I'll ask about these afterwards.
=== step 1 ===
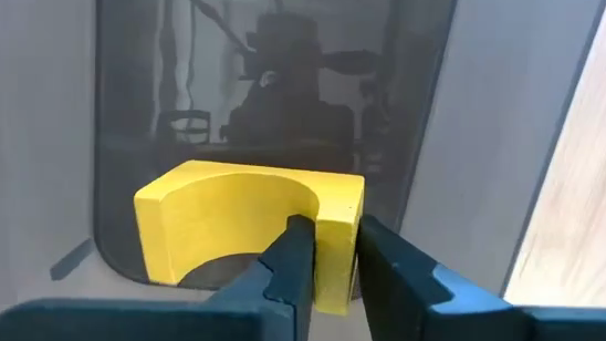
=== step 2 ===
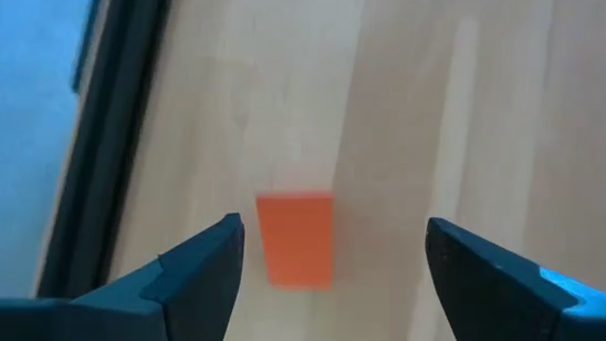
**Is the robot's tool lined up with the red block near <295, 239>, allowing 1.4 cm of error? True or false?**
False.

